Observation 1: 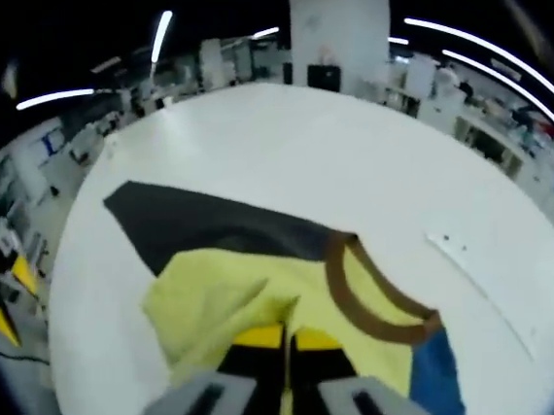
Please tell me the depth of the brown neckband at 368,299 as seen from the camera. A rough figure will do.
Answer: 6in
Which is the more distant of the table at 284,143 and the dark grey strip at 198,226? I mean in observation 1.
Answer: the table
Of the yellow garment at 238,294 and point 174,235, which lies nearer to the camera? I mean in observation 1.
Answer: the yellow garment at 238,294
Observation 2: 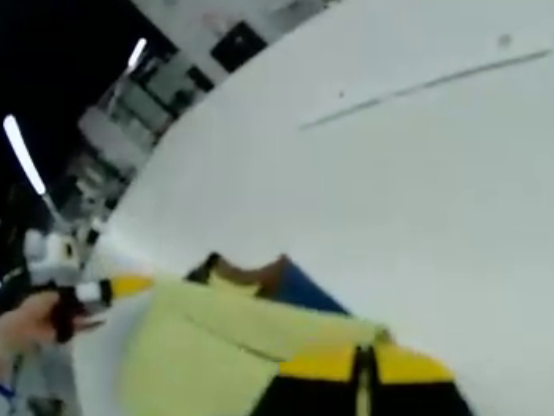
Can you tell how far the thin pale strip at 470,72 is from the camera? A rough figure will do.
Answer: 9in
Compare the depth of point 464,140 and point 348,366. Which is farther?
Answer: point 464,140
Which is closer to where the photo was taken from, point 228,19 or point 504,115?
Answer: point 504,115
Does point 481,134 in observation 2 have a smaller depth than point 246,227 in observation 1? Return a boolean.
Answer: true
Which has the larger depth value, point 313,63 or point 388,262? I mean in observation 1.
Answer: point 313,63
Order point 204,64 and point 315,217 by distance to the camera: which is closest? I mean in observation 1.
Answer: point 315,217
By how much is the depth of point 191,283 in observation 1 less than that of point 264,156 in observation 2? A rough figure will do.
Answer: 11in
